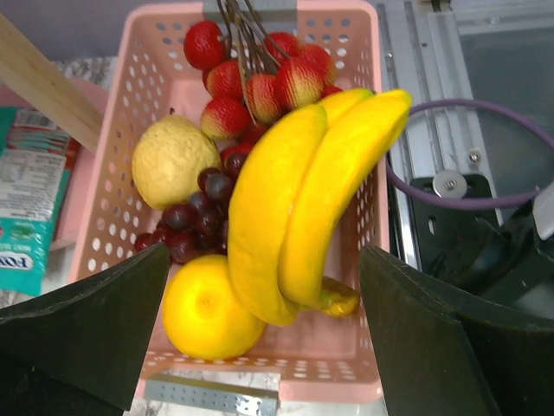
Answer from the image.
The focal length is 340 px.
If a scanner read this picture from top to bottom, which of the orange-red fruit at pixel (223,119) or the orange fruit at pixel (209,325) would get scanned first?
The orange-red fruit
Scrolling through this picture from its upper end, which of the orange-red fruit at pixel (223,119) or the orange fruit at pixel (209,325) do you come across first?
The orange-red fruit
